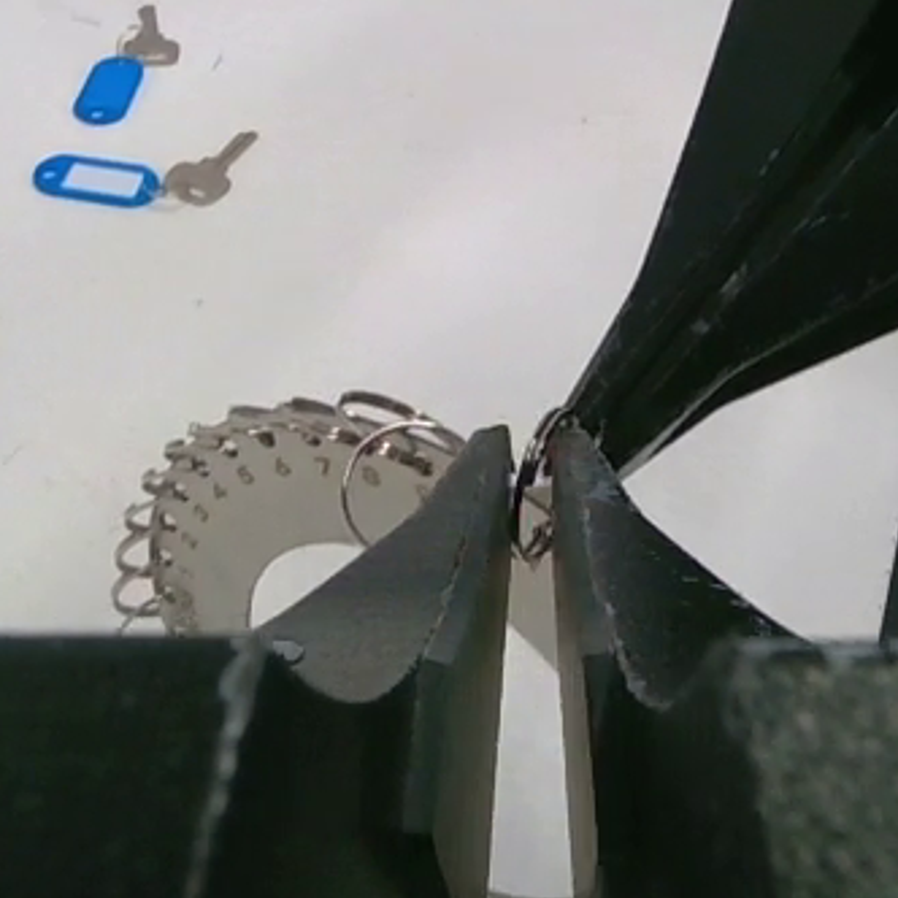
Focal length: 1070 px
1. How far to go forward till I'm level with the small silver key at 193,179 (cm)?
23.8
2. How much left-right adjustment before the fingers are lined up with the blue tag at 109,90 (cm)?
18.7 left
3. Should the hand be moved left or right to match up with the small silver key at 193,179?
left
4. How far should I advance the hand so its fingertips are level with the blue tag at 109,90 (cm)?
29.2
